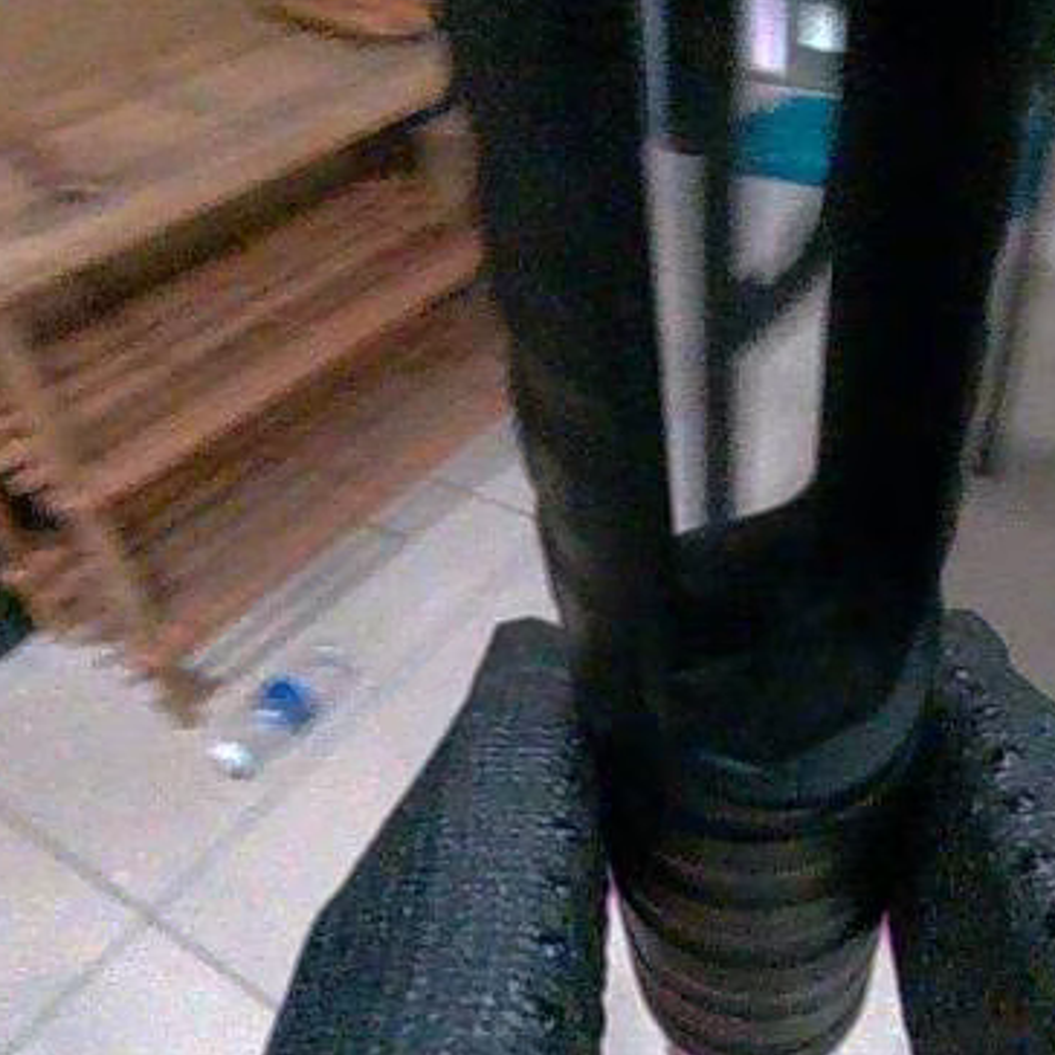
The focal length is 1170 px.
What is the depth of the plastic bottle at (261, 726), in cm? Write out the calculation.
Real span ≈ 15.2 cm
Opposite edges: (217, 766), (343, 654)
Apparent span = √((343 − 217)² + (766 − 654)²) = 169 px
Distance = focal length × real span / apparent span = 1170 × 15.2 / 169 = 105.2 cm
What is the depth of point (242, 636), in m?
1.124
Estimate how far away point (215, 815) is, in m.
0.978
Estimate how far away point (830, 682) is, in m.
0.073
